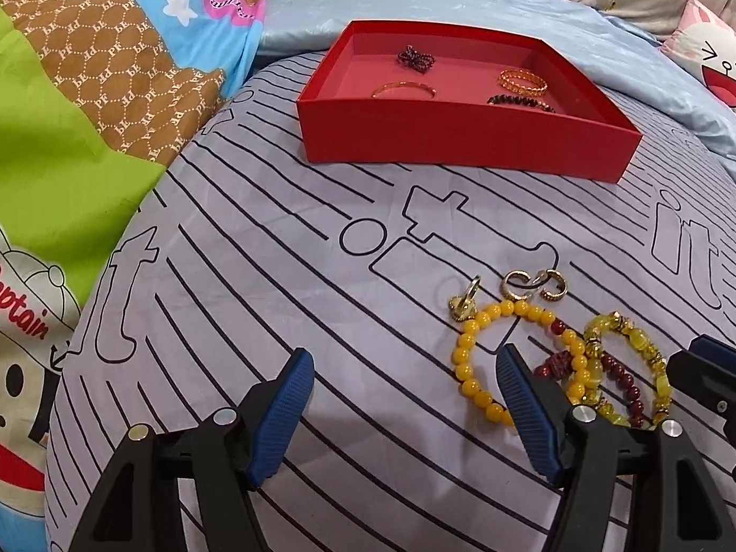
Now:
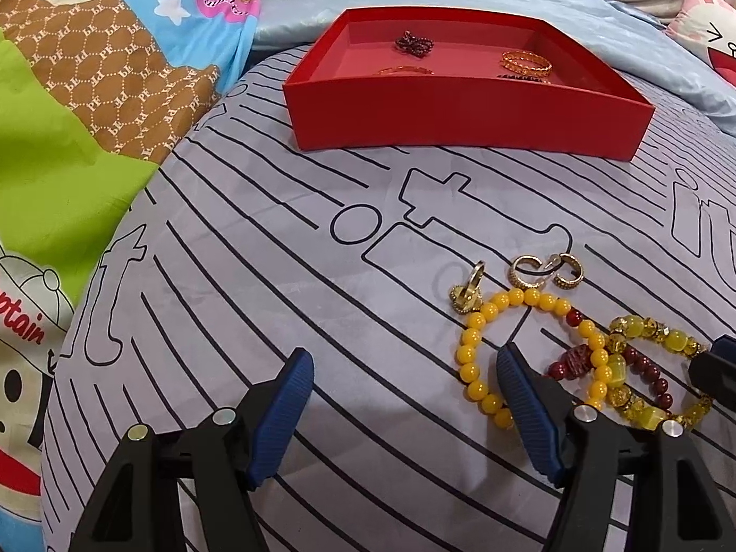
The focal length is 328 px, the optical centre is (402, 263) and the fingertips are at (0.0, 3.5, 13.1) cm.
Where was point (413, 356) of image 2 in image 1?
[415, 358]
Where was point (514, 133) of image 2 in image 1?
[509, 156]
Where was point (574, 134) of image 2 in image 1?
[565, 157]
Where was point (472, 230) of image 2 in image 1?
[468, 246]
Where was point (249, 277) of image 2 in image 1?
[264, 283]
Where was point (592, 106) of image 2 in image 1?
[583, 133]
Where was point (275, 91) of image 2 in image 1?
[282, 100]
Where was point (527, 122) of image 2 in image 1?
[521, 147]
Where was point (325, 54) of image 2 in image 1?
[332, 68]
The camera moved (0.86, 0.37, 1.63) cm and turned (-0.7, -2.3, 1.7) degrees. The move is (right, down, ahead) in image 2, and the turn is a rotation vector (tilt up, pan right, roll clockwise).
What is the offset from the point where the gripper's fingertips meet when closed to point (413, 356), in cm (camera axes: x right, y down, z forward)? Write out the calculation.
In image 1: (415, 358)
Lens distortion: small
With the camera's turn undone = (415, 358) rotated by (0.7, 2.3, -1.7) degrees = (431, 353)
Parallax in x = 431 - 413 = 18 px
Pixels from centre = 431 - 402 = 29 px
Depth = (focal length · move right - pixels from centre · move ahead) / parallax = (328 · 0.86 - 29 · 1.63) / 18 = (282.08 - 47.27) / 18 = 234.81 / 18 = 13.0 cm
Right of the camera = (x - centre x) · depth / focal length = (413 - 402) · 13.0 / 328 = 0.4 cm
Down from the camera = (y - centre y) · depth / focal length = (356 - 263) · 13.0 / 328 = 3.7 cm
From the fingertips = (right, down, depth) - fingertips = (0.4, 3.7, 13.0) - (0.0, 3.5, 13.1) = (0.4, 0.2, -0.1) cm
If I closed now, would that point be between the fingertips? yes
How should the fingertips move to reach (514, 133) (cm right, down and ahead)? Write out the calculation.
In image 1: (509, 156)
Lens distortion: too large to triangulate
Depth ≈ 18.5 cm
Right of the camera ≈ 7.0 cm
Down from the camera ≈ -8.2 cm
From the fingertips = (right, down, depth) - fingertips = (7.0, -8.2, 18.5) - (0.0, 3.5, 13.1) = (7.0, -11.7, 5.4) cm
If I closed now, would that point be between the fingertips? no
